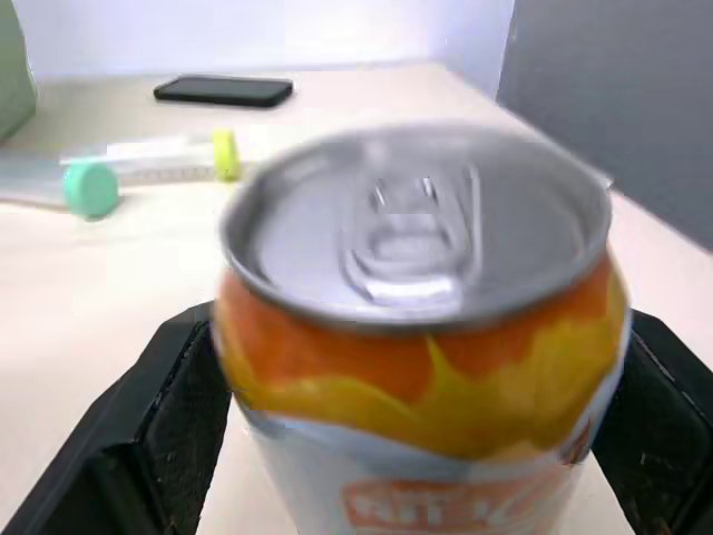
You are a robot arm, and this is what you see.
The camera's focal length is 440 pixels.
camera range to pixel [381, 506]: 6.1cm.
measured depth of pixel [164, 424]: 6.2cm.
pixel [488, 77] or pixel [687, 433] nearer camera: Pixel [687, 433].
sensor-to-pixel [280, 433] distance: 6.6cm.
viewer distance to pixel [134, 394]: 6.2cm.
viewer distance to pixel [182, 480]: 6.5cm.
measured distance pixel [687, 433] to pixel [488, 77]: 74.3cm.
